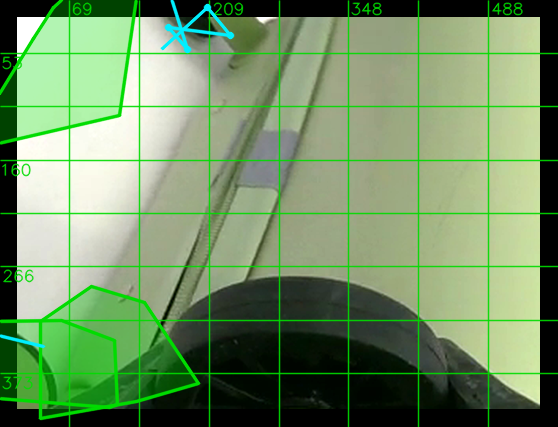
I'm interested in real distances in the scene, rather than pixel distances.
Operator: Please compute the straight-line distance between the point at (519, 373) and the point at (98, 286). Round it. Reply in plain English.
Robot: Somewhere around 9 inches.
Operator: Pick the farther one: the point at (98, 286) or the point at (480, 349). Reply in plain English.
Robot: The point at (98, 286) is the farther one.
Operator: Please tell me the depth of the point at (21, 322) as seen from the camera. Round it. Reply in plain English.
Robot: I'd say 12 inches.
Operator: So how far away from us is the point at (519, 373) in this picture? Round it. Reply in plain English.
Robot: The depth is 6 inches.
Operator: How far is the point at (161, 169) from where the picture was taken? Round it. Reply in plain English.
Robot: Close to 15 inches.
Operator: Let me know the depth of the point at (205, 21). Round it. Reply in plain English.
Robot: About 16 inches.
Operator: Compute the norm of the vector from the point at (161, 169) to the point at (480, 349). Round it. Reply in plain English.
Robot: I'd say 10 inches.
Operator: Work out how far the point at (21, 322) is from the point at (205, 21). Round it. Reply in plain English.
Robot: That's roughly 9 inches.
